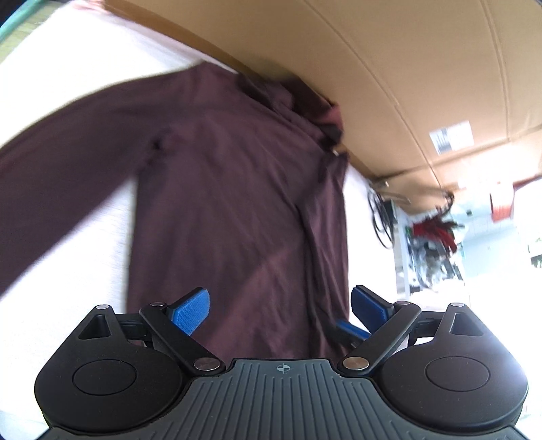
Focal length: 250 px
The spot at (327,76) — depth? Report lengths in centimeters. About 32.9 centimeters.
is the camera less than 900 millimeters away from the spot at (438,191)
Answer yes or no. Yes
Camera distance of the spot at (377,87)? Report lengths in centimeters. 33.1 centimeters or so.
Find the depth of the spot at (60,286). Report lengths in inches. Somewhere near 5.7 inches.
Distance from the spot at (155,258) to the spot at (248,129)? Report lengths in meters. Approximately 0.208 meters.
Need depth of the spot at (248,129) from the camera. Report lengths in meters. The camera is 0.324 meters from the spot at (248,129).
